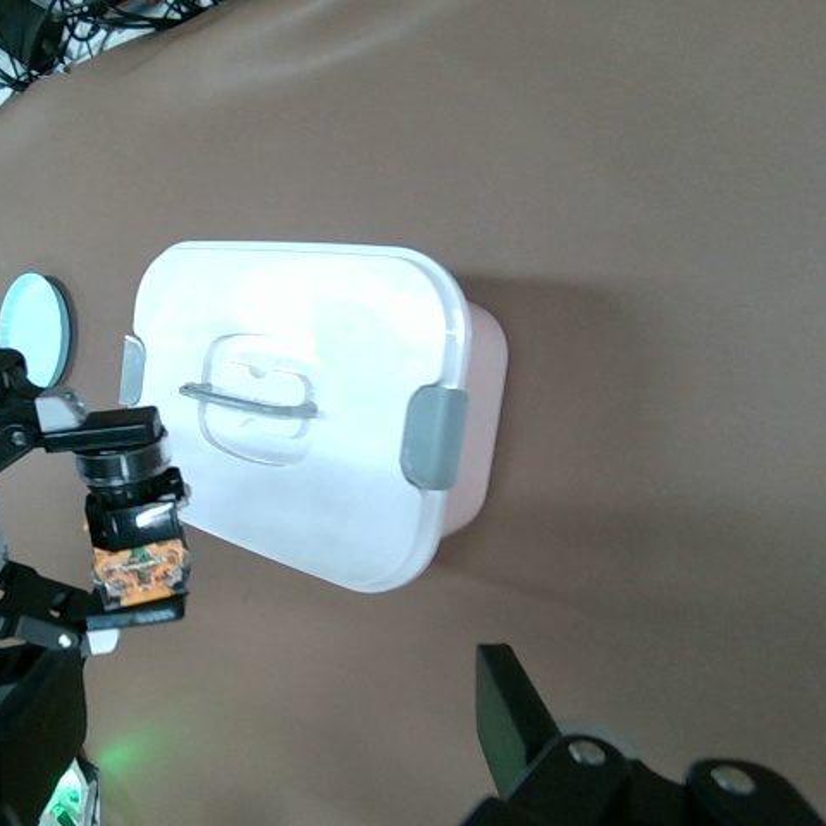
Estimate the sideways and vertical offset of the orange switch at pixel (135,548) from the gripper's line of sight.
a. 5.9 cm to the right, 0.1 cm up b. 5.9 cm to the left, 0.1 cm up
b.
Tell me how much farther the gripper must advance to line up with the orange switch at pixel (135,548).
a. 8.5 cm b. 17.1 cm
a.
